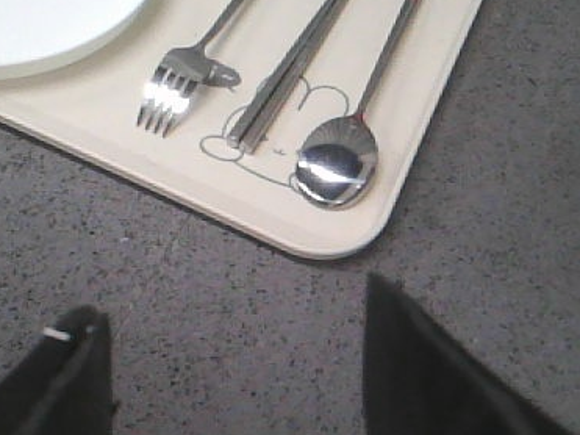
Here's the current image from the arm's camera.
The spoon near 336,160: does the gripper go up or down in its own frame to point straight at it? down
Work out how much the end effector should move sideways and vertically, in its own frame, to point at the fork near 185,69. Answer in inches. left: 1.0 inches, down: 1.2 inches
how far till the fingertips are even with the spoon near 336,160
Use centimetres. 23.9 centimetres
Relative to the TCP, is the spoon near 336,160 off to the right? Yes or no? yes
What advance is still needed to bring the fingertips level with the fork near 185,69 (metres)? 0.280 metres
